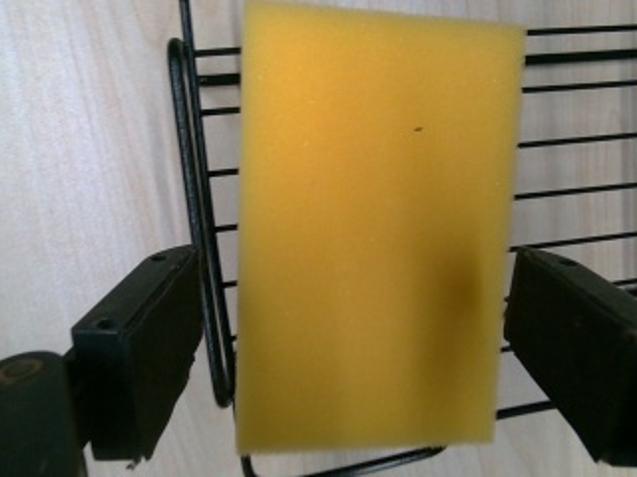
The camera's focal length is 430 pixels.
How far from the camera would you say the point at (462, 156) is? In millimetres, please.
Maybe 106 mm.
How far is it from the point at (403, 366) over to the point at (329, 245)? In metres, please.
Looks like 0.037 m.
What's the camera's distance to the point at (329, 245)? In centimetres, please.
Estimated at 10.4 cm.
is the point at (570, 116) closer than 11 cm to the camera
No
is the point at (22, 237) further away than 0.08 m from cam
Yes
